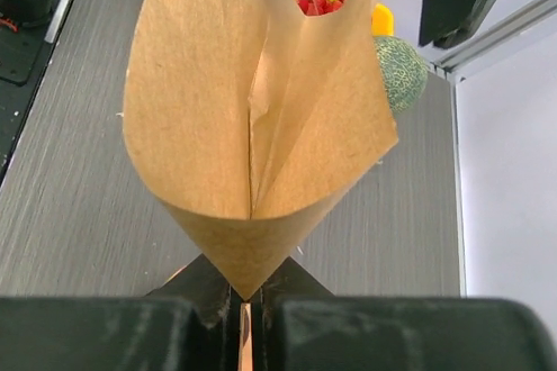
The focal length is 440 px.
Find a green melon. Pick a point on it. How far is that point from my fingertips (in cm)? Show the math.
Where the fingertips would meet: at (247, 227), depth ≈ 14.9 cm
Green melon: at (403, 66), depth ≈ 59.2 cm
Forward = object depth − fingertip depth = 59.2 − 14.9 = 44.3 cm
Right of the fingertips ≈ 20.1 cm
Down from the fingertips ≈ -16.2 cm
Distance = √(forward² + right² + down²) = √(44.3² + 20.1² + (-16.2)²) = 51.3 cm
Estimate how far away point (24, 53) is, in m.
0.509
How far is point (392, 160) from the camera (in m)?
0.758
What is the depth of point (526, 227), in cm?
70.7
